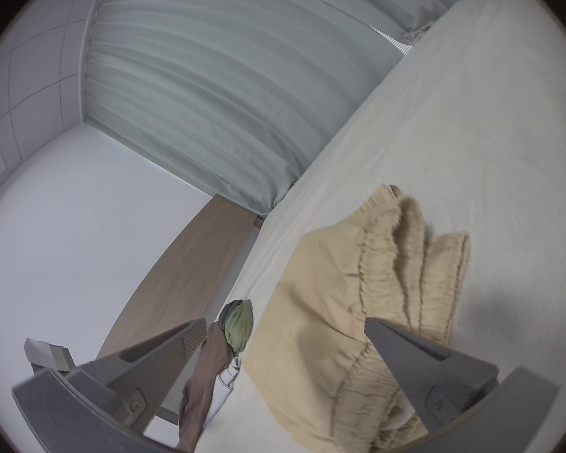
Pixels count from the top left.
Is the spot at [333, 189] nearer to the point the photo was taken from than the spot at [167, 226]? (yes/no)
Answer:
yes
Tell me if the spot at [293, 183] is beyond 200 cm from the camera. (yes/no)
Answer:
no
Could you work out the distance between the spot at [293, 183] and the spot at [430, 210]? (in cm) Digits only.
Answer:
106.3
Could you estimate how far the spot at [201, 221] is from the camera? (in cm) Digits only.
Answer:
116.2
